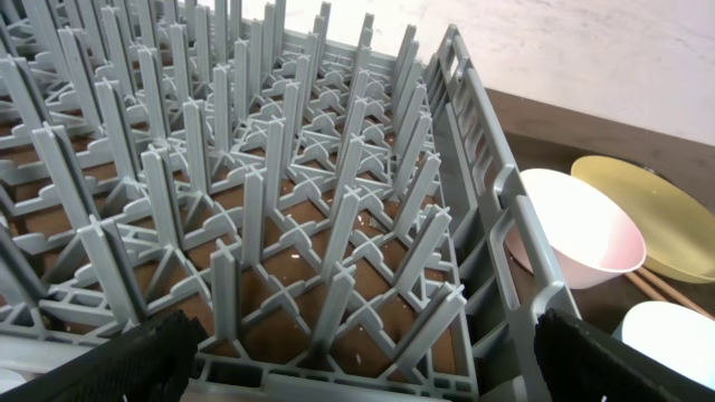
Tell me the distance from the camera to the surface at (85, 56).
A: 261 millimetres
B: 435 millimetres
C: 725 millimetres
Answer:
A
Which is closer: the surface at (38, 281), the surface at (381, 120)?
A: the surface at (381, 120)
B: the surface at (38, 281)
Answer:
B
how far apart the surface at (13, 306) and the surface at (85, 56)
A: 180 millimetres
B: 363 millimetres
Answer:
A
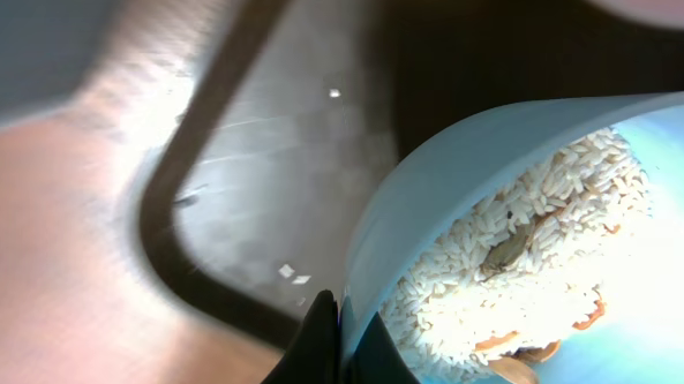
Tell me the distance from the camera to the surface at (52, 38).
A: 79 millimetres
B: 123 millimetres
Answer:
B
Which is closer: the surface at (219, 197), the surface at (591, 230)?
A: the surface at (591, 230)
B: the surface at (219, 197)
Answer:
A
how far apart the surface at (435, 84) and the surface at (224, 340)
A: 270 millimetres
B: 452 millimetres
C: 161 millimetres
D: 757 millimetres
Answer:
C
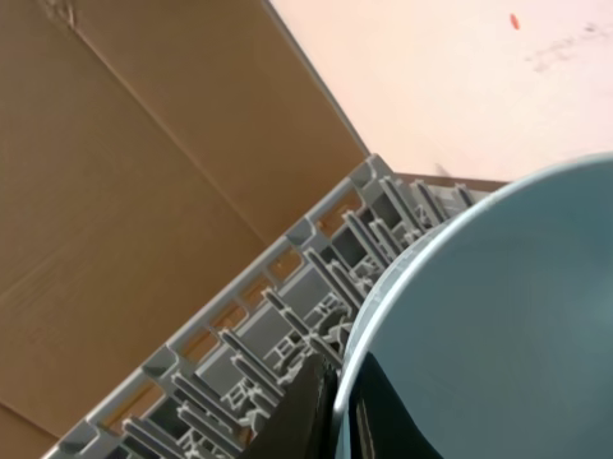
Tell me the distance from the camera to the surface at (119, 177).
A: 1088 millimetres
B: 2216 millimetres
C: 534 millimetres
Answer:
C
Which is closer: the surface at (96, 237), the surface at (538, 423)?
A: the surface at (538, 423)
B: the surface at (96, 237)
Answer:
A
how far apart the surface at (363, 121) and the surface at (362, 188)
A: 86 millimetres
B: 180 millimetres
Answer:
B
